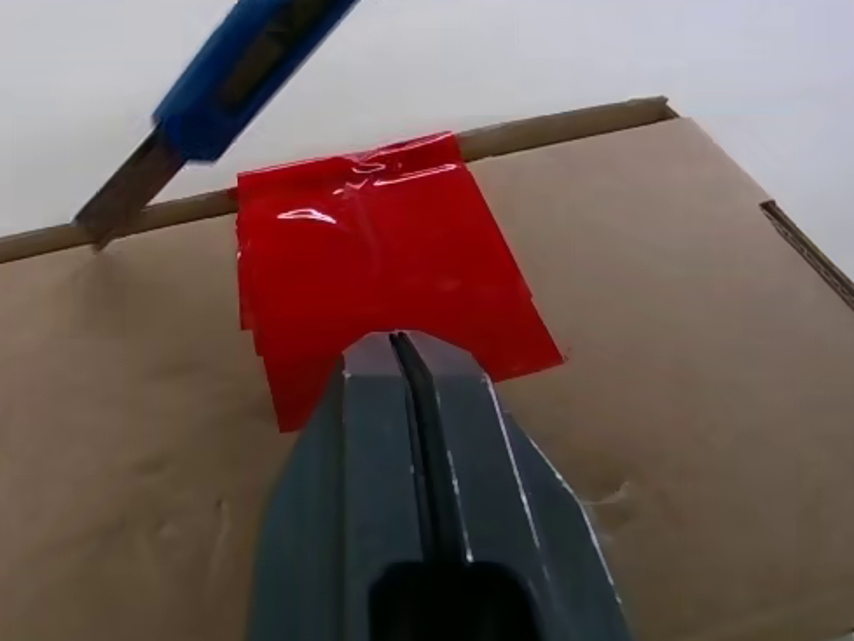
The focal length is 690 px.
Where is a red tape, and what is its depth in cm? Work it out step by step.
Pixel: (386, 266)
Opposite edges: (240, 308), (507, 244)
Apparent span = sqrt((507 - 240)**2 + (308 - 244)**2) = 275 px
True span ~ 4.9 cm
Distance from the camera = focal length * true span / apparent span = 690 * 4.9 / 275 = 12.3 cm
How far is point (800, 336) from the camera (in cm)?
11.2
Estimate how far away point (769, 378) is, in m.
0.107
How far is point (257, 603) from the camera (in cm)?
5.9
